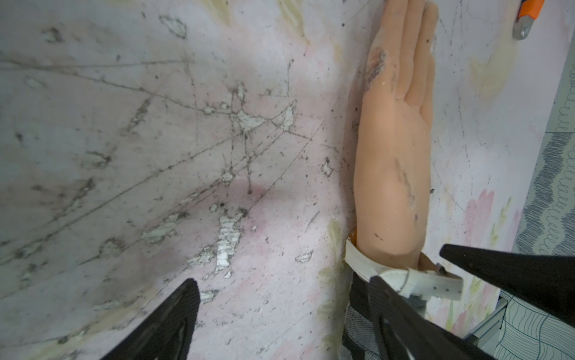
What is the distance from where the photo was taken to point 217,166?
105mm

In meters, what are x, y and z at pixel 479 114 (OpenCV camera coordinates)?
(0.240, -0.070, 0.245)

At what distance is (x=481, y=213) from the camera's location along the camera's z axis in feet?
1.00

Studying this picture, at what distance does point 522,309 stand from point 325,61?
741mm

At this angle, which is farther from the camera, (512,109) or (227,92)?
(512,109)

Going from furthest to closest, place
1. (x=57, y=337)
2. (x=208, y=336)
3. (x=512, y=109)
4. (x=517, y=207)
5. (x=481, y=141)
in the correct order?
(x=517, y=207) → (x=512, y=109) → (x=481, y=141) → (x=208, y=336) → (x=57, y=337)

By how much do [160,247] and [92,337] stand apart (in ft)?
0.15

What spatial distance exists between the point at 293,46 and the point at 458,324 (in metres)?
0.48

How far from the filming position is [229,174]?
0.356 ft

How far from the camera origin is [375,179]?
11.6cm

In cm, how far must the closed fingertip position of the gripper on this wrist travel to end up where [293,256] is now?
4.5

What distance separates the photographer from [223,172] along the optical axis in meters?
0.11

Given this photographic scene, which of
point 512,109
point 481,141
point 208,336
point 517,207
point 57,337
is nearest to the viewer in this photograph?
point 57,337

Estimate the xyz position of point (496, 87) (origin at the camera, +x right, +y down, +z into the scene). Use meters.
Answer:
(0.269, -0.104, 0.254)

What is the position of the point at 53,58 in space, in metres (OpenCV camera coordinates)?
(-0.081, -0.039, 0.071)

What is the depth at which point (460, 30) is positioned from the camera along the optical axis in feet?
0.64

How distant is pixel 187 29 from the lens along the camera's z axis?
89 millimetres

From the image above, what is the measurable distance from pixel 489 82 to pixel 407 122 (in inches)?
8.65

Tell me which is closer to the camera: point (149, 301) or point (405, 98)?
point (149, 301)

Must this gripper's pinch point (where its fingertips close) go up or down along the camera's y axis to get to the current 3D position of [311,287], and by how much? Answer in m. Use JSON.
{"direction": "down", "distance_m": 0.030}

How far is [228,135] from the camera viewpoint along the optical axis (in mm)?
105

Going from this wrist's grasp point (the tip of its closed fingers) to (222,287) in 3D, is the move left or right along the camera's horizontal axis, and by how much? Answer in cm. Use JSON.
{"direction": "left", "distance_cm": 3.6}

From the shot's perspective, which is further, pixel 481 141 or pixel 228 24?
pixel 481 141

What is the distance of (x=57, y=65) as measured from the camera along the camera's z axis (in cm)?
7.2

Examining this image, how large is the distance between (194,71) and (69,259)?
0.09m

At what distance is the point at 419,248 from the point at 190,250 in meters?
0.14

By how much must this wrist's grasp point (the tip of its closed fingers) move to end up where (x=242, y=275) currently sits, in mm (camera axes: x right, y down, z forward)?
(-25, 7, 28)
